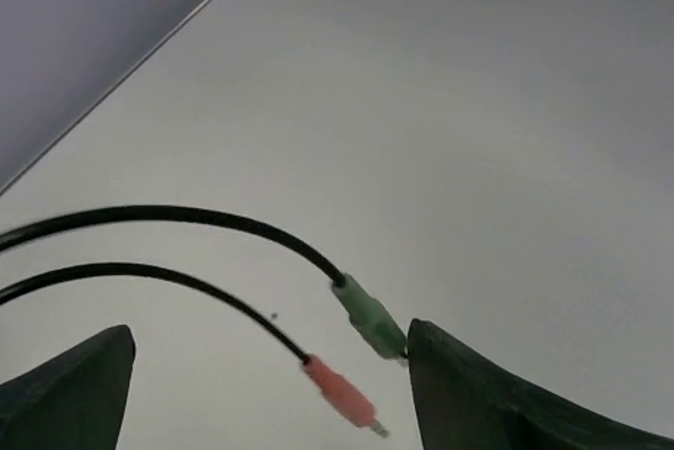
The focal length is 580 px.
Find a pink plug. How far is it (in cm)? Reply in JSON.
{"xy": [338, 393], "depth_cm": 32.8}
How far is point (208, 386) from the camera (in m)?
0.37
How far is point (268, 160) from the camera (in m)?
0.44
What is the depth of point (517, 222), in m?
0.33
